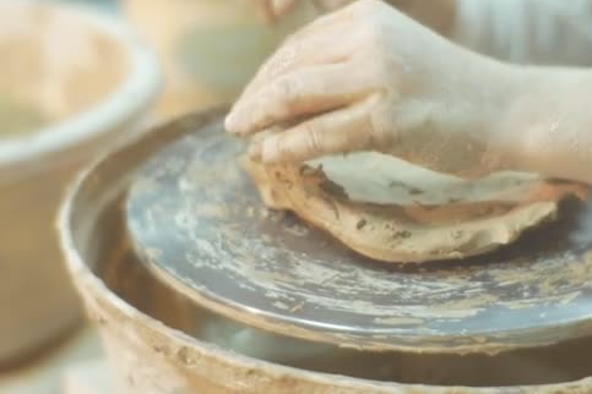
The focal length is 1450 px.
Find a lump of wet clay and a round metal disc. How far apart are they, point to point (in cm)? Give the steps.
Lump of wet clay: at (409, 204), depth ≈ 74.2 cm
Round metal disc: at (411, 301), depth ≈ 68.6 cm
Difference in the image plane ≈ 4.5 cm
Depth difference = 74.2 − 68.6 = 5.6 cm
Straight-line distance = √(difference in the image plane² + depth difference²) = √(4.5² + 5.6²) = 7.2 cm
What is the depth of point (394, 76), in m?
0.682
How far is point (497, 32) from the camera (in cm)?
97.0
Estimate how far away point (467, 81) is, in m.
0.702
